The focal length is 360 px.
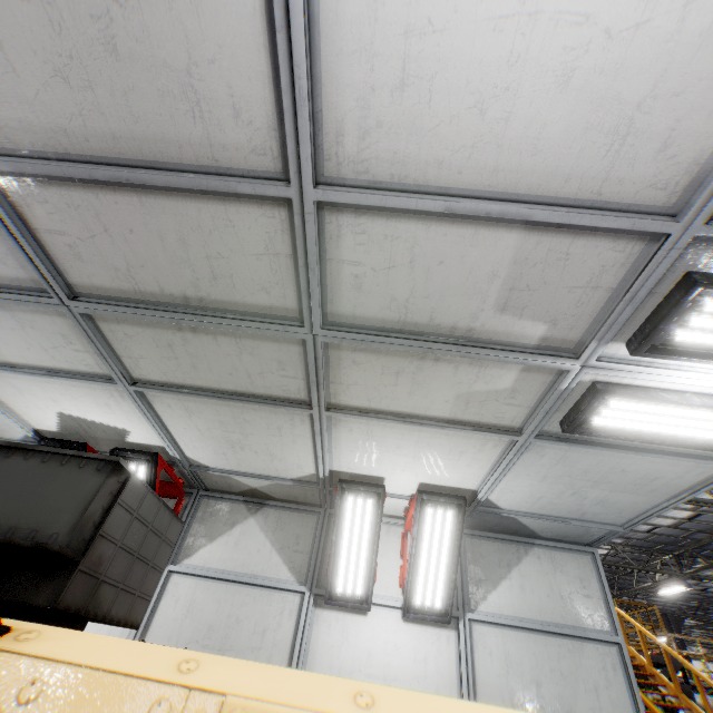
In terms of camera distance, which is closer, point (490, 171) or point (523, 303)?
point (490, 171)

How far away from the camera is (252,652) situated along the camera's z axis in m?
4.30

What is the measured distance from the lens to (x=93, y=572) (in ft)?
4.68

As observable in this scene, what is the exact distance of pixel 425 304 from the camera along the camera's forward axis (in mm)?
2445

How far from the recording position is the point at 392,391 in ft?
10.5

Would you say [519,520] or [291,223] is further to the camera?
[519,520]

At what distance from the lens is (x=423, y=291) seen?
7.77ft

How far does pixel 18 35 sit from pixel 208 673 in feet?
8.68

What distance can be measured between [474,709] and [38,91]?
302cm

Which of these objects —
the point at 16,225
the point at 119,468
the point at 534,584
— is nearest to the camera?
the point at 119,468

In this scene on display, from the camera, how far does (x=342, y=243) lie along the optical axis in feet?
7.17

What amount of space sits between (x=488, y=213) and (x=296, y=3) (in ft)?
4.01

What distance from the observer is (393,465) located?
4.23 meters

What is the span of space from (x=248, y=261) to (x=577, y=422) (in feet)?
9.51

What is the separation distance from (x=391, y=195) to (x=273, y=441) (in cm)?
317

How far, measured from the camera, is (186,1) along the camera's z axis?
57.9 inches

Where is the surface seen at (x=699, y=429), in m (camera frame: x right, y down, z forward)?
(2.86, 0.61, 2.98)

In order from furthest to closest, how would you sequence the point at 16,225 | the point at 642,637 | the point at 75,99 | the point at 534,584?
1. the point at 642,637
2. the point at 534,584
3. the point at 16,225
4. the point at 75,99

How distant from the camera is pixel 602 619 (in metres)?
4.64

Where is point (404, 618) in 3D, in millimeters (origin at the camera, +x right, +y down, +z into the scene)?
(622, 3369, 4578)

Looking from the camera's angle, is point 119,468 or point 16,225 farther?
point 16,225

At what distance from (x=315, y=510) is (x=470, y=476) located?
2478mm

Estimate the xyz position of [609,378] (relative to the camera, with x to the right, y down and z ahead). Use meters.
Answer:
(1.94, 0.17, 2.73)
